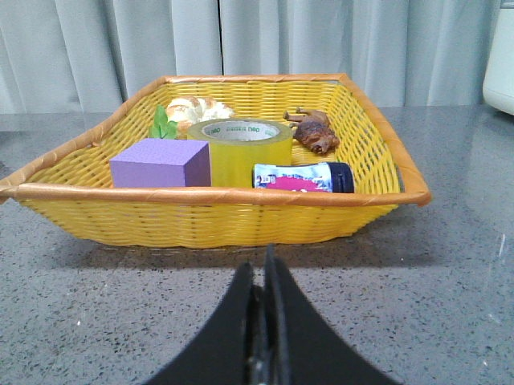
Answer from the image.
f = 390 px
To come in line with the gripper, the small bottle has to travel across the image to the left.
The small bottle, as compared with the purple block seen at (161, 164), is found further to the right in the image.
